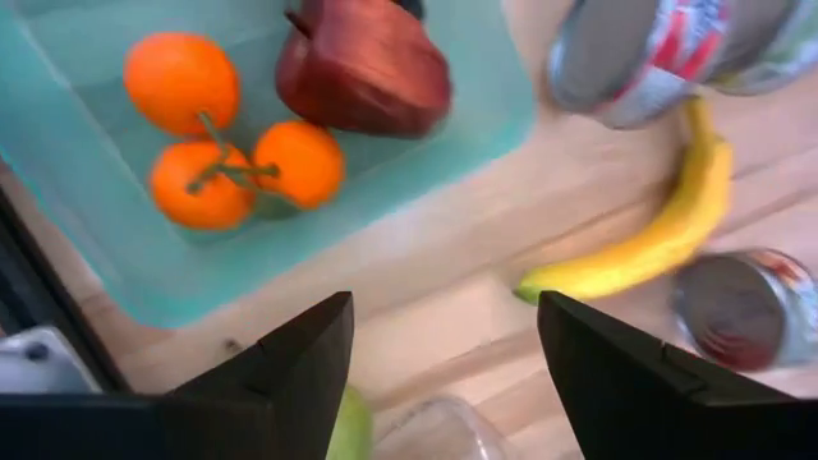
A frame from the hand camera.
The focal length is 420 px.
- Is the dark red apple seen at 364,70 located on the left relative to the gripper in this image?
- yes
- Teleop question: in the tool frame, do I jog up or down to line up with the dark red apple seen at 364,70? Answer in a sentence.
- In the gripper frame, the vertical direction toward the dark red apple seen at 364,70 is up.
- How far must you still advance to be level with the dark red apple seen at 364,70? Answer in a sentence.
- For the fingertips to be even with the dark red apple seen at 364,70, the arm must advance 8.6 cm.
